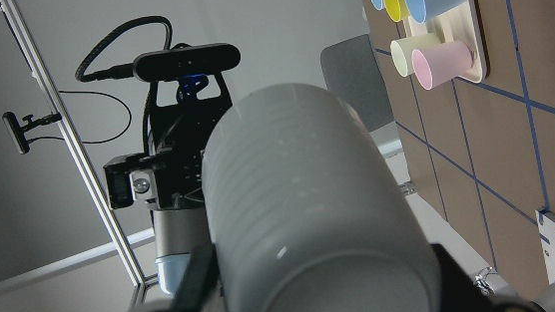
length the cup at (440, 63) please
I need it in centimetres. No need to be exact.
Answer: Approximately 10 centimeters.
Tell me if the cup at (440, 63) would slide into a 3 centimeters opening without touching the sides. Reply YES or NO.
Answer: NO.
